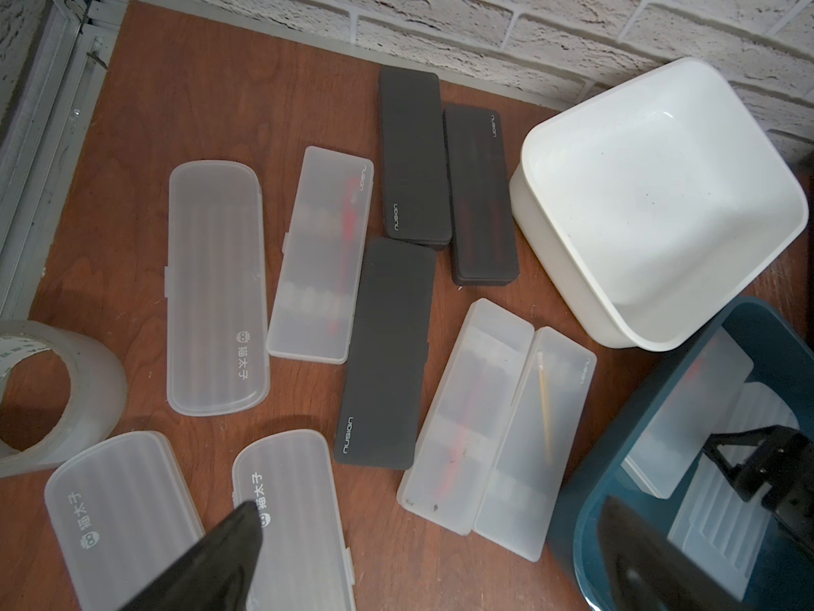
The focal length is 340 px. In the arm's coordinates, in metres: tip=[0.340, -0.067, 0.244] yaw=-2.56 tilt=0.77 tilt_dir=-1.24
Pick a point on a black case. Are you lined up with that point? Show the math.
Black case: pixel (387, 346)
Spot straight below the gripper: (375, 443)
Gap right in the image ≈ 0.007 m
Gap up in the image ≈ 0.078 m
Image right, in the arm's axes = (cos(yaw), sin(yaw)) = (cos(-2.56), sin(-2.56)) = (-0.836, -0.549)
Image up, in the arm's axes = (-sin(yaw), cos(yaw)) = (0.549, -0.836)
Move = gap right × image right + gap up × image up = 0.007 × (-0.836, -0.549) + 0.078 × (0.549, -0.836) = (0.037, -0.069) m
New position = tip + move = (0.340, -0.067) + (0.037, -0.069) = (0.377, -0.136) m
Distance to move = √(0.037² + (-0.069)²) = 0.078 m
Lined up (within 0.02 m)? 0.078 ≥ 0.02, so no
